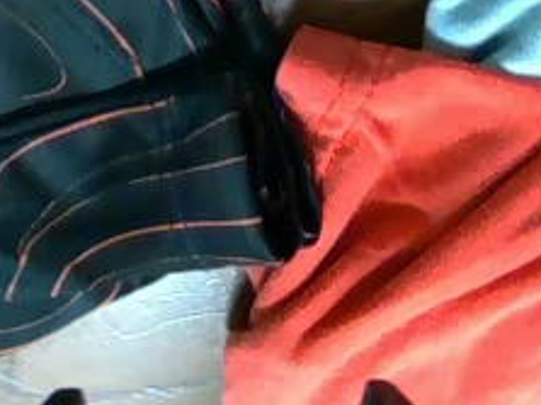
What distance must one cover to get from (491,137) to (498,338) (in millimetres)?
55

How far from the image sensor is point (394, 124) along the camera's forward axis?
164 millimetres

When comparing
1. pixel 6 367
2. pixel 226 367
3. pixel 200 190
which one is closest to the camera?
pixel 200 190

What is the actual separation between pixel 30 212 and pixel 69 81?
0.040 meters

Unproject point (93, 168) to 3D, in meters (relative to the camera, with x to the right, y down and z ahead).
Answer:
(-0.041, -0.008, 0.180)

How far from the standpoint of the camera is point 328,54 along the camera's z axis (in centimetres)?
15.6

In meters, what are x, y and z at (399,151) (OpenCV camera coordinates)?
(0.027, -0.011, 0.168)

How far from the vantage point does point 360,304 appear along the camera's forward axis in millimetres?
182

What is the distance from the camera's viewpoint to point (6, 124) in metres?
0.171

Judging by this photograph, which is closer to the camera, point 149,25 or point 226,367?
point 149,25

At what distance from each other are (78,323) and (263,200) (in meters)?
0.082

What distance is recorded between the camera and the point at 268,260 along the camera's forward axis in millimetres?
169

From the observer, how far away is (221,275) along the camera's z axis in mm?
210

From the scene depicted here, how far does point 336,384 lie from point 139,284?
57mm

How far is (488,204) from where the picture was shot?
6.55 inches

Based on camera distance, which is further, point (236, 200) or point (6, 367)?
point (6, 367)

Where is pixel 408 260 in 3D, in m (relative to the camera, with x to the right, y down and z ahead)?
(0.030, 0.013, 0.178)

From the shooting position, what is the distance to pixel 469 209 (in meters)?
0.170

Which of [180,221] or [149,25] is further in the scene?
[180,221]

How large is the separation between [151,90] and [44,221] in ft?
0.157

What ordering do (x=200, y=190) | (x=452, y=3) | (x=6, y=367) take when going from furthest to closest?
1. (x=6, y=367)
2. (x=200, y=190)
3. (x=452, y=3)

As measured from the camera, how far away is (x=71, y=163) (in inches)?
7.06

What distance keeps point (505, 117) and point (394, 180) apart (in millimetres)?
27
